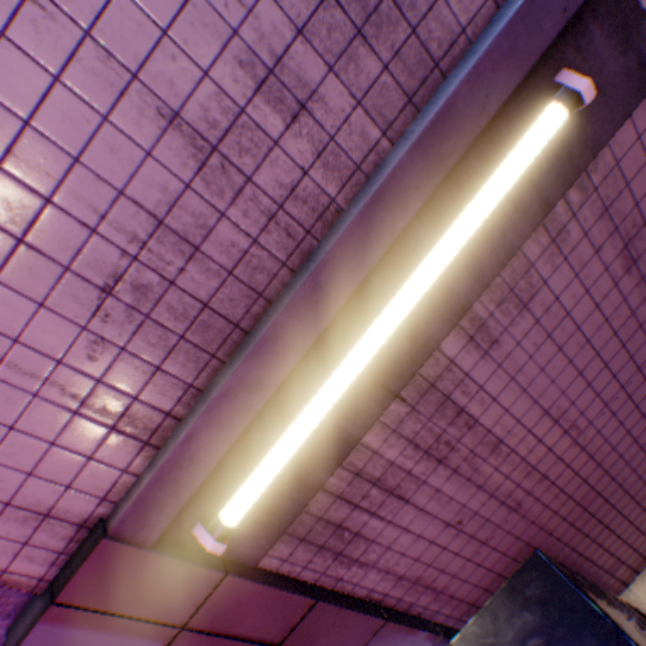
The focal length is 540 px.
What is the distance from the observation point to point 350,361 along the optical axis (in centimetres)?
215

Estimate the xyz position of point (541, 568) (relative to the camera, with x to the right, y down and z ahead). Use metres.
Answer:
(1.28, 1.45, 3.02)

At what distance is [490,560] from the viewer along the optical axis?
3320 millimetres

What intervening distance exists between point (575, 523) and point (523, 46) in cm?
303

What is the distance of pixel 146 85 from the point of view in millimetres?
1587

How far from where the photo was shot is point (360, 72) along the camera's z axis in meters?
1.83

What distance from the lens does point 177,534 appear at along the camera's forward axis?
218cm

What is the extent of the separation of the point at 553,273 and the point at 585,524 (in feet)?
7.01

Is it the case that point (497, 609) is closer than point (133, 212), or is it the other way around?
point (133, 212)

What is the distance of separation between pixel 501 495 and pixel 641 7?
2.38 meters

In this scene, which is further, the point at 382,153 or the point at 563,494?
the point at 563,494

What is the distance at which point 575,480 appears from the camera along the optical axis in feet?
11.0

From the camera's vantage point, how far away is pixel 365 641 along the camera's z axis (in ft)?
9.48

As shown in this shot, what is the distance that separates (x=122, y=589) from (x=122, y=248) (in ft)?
4.36

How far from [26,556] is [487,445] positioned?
2189 millimetres

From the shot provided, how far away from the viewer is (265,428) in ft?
7.10

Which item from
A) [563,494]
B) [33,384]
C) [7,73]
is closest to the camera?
[7,73]

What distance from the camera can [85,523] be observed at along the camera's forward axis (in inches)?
78.6

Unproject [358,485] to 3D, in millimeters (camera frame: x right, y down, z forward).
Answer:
(172, 793, 2543)

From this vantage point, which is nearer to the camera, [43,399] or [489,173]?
[43,399]

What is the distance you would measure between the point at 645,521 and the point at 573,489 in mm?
1186

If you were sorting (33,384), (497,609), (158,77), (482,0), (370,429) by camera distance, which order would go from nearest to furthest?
(158,77), (33,384), (482,0), (370,429), (497,609)

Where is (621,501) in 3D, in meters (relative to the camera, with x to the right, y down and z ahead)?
(2.14, 1.29, 3.74)
